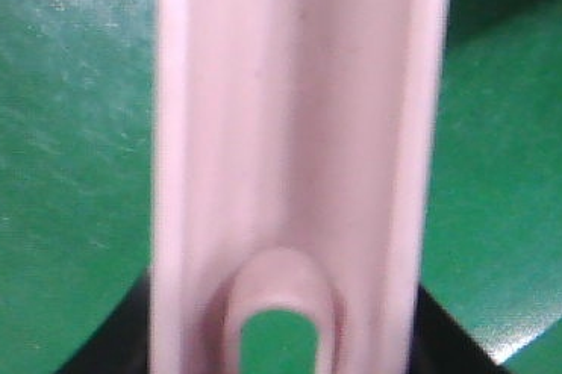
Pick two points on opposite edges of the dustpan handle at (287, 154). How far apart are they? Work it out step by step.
Real span: about 3.6 cm
Edge pixels: (156, 153), (430, 157)
Span in the image = sqrt((430 - 156)^2 + (157 - 153)^2) = 274 px
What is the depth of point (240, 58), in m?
0.109
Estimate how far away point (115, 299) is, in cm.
22.2
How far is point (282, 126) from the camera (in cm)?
11.2
